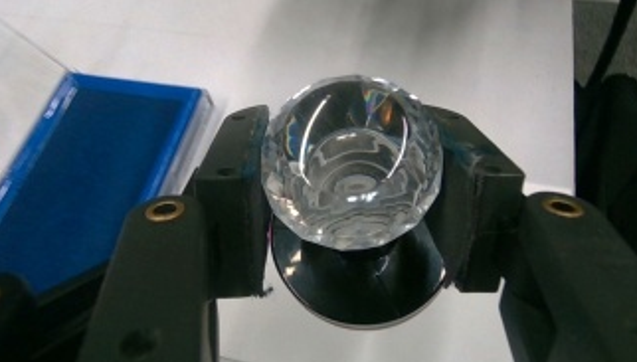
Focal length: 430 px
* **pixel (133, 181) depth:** 0.206 m
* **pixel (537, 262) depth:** 0.071 m
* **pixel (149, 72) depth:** 0.255 m
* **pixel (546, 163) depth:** 0.203 m
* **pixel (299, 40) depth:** 0.253 m
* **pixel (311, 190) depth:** 0.096 m
